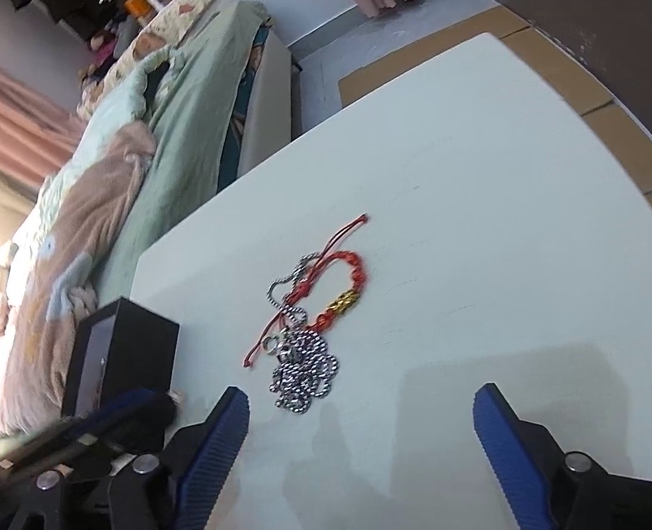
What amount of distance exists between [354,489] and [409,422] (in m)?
0.041

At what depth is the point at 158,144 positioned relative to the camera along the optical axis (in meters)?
0.685

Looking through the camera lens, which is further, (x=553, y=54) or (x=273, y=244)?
(x=553, y=54)

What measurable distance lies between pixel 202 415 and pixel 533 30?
123.3 cm

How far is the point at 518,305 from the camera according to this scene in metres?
0.143

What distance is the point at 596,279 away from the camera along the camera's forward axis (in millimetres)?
124

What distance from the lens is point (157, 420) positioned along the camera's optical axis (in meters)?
0.155

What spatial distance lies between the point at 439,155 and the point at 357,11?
164.0 cm

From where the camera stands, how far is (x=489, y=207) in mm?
173

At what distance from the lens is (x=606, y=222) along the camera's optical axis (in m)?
0.129

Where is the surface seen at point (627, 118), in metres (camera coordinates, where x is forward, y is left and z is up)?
(0.555, -0.631, 0.332)

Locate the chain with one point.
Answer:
(305, 372)

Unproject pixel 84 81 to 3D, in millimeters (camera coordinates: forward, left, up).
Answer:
(1792, 1558, 1186)

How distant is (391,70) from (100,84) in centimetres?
159.7

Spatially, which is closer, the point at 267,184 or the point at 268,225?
the point at 268,225

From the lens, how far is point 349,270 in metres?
0.212

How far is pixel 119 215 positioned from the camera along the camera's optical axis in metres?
0.563

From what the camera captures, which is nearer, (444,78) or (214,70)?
(444,78)
